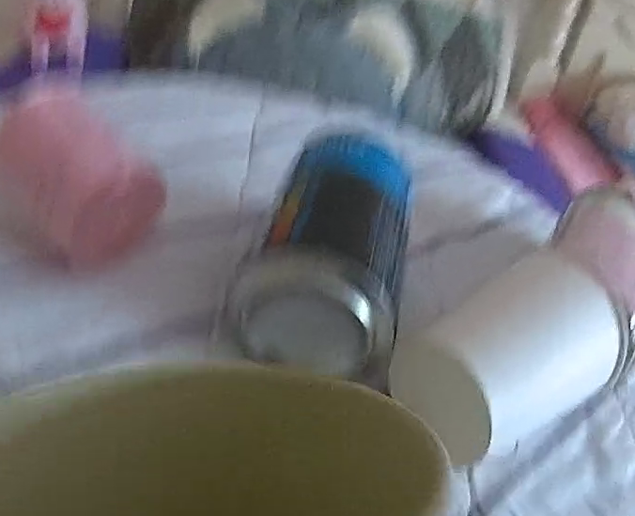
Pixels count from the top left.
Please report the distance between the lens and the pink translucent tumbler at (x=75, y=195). It's 21.8 centimeters away.
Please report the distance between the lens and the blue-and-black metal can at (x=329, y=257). It's 20.2 centimeters away.
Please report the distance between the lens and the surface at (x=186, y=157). It's 34.0 centimeters away.
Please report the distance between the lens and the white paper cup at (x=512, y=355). It's 19.7 centimeters away.
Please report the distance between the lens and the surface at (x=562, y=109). It's 119.8 centimeters away.
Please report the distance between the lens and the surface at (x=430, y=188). It's 39.4 centimeters away.
